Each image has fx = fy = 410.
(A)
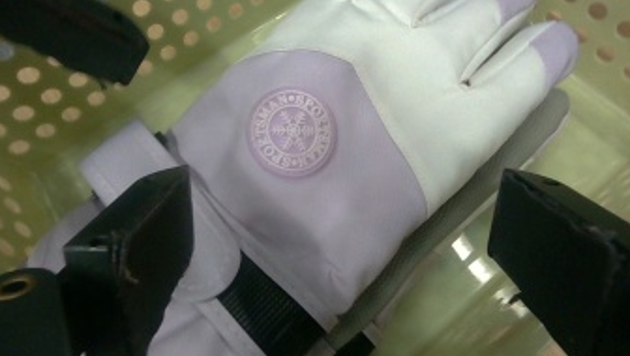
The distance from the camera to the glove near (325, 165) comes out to 13.7 centimetres.
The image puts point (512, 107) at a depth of 14.0 centimetres.
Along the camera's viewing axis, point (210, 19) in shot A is 22.5 centimetres out.
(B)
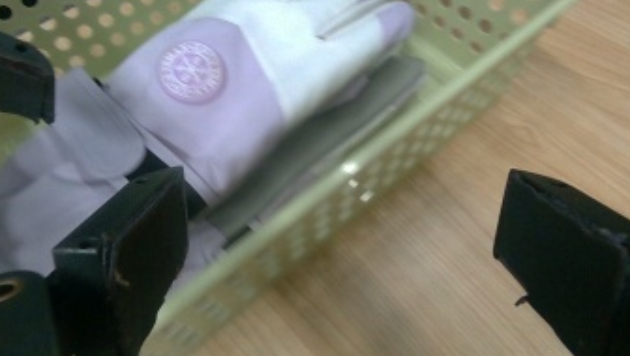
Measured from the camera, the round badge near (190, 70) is 18.1 centimetres away.
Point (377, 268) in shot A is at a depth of 12.4 centimetres.
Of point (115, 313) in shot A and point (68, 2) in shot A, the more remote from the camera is point (68, 2) in shot A.
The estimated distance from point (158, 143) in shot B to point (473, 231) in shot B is 16.3 centimetres.
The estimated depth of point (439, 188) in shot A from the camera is 12.9 centimetres.
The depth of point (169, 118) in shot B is 17.5 centimetres.
